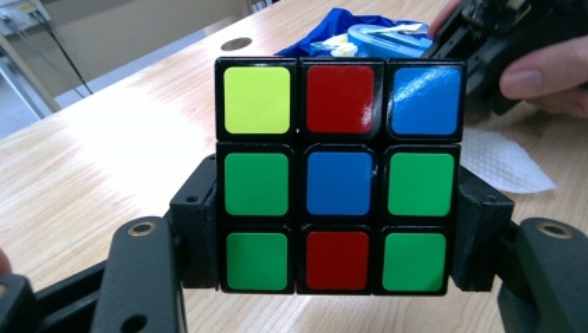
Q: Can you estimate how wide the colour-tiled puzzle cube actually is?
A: about 63 millimetres
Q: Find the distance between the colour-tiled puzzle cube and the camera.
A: about 78 millimetres
